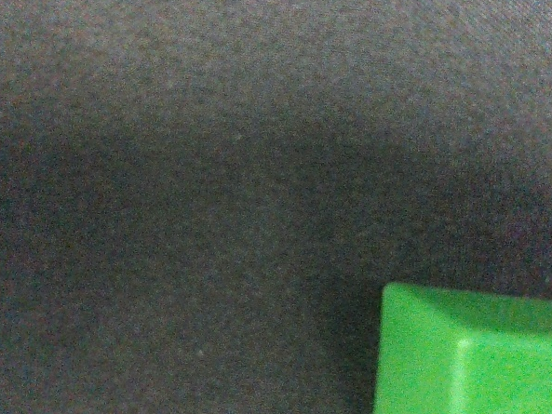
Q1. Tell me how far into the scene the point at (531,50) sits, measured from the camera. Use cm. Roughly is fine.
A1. 9 centimeters

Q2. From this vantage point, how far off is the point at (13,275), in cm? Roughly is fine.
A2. 9 centimeters

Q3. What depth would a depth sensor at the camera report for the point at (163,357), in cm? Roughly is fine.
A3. 9 centimeters

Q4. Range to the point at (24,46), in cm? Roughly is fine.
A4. 9 centimeters

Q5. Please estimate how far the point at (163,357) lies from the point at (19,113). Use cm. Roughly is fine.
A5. 5 centimeters

